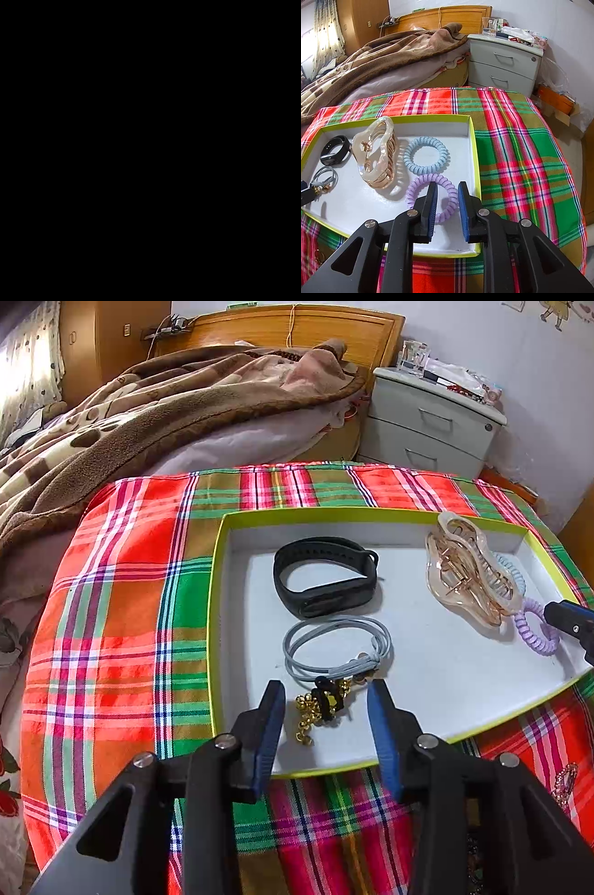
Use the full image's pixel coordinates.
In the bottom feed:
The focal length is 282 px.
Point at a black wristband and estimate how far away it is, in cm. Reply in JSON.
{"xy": [324, 598], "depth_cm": 15.5}
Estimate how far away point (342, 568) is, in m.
0.189
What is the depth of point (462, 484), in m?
0.304
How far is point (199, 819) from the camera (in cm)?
4.6
